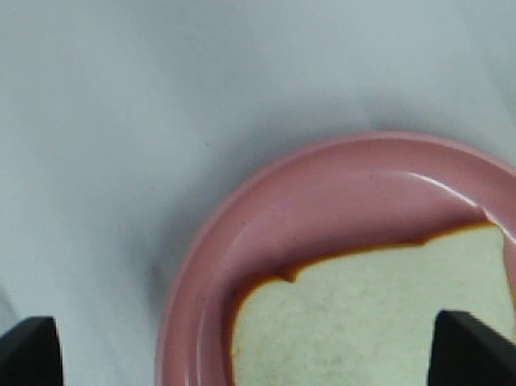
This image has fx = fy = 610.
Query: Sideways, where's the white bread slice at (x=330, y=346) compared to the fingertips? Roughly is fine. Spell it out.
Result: right thirty-nine millimetres
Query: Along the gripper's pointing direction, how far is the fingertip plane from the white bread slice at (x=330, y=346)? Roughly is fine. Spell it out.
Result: one hundred twenty-three millimetres
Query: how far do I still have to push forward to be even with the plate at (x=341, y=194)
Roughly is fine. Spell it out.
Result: one hundred sixty-nine millimetres
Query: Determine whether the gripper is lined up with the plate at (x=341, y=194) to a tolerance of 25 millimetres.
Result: no
